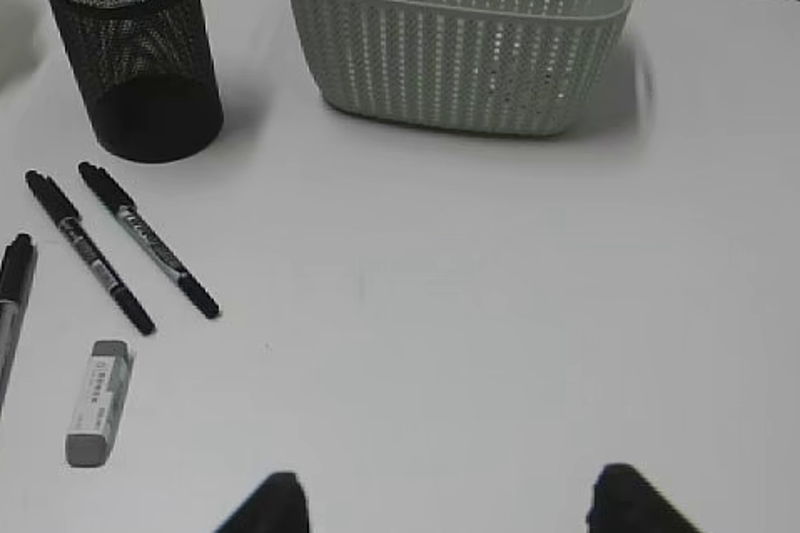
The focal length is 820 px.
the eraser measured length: 2.4 inches.
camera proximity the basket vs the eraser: The eraser.
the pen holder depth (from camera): 17.1 inches.
